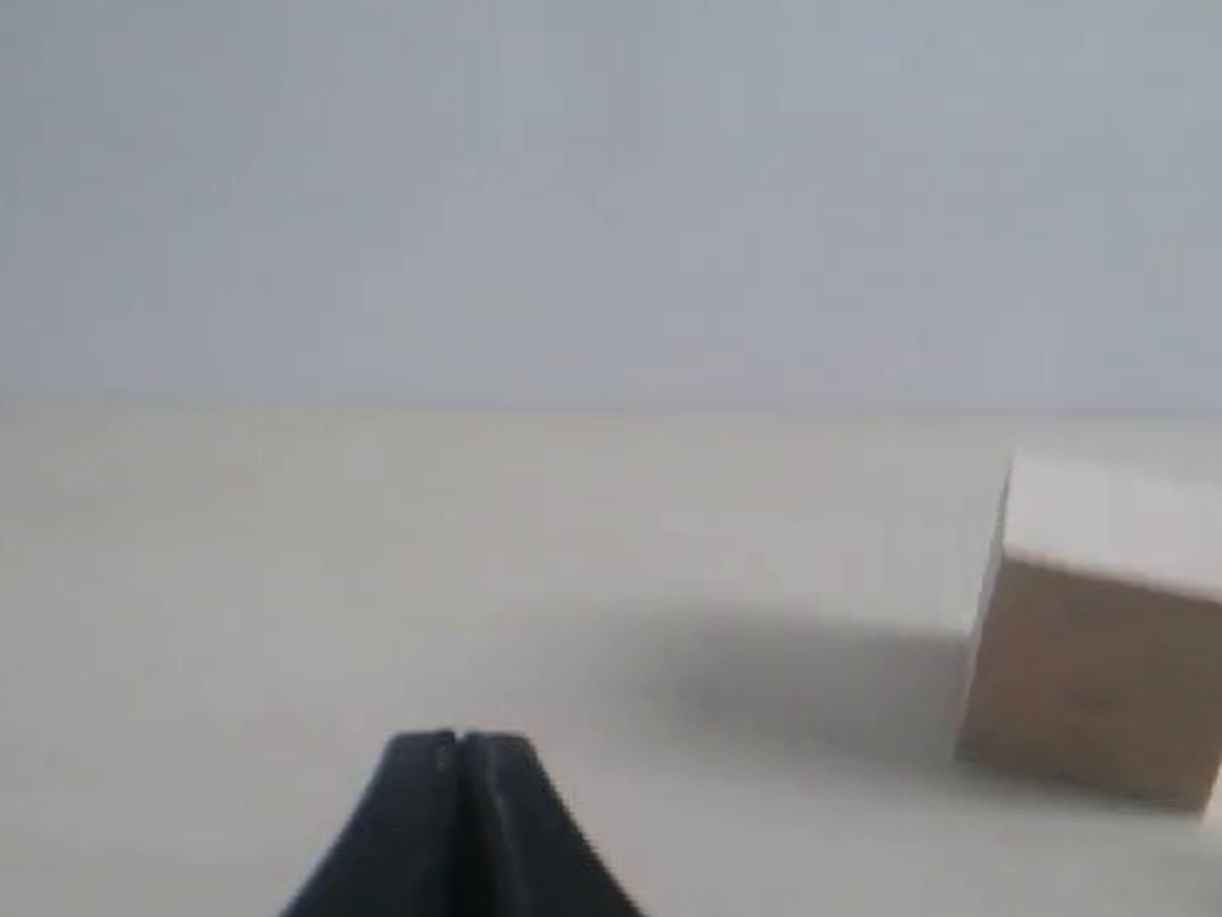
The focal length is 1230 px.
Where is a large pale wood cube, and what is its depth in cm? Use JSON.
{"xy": [1120, 613], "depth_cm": 40.1}
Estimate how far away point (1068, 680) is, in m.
0.42
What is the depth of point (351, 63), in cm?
59.7
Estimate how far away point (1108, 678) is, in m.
0.41
